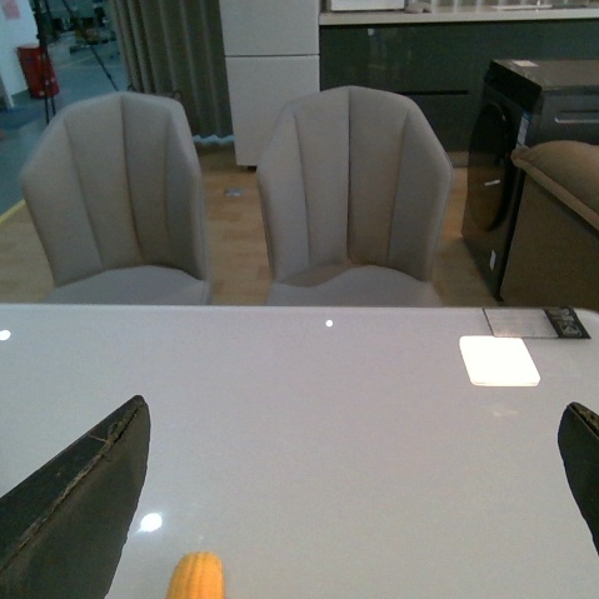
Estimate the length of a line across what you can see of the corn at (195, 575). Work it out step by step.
True size ≈ 3.9 cm
Edge pixels: (171, 575), (223, 575)
Size in the image = 223 - 171 = 52 px
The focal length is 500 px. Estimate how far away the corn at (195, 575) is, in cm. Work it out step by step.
Distance from the camera = focal length × true size / size in the image = 500 × 3.9 / 52 = 37.5 cm
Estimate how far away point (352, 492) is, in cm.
50.1
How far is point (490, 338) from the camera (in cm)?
71.4
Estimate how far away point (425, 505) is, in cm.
48.7
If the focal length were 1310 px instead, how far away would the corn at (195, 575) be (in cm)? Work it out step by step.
Distance from the camera = focal length × true size / size in the image = 1310 × 3.9 / 52 = 98.2 cm
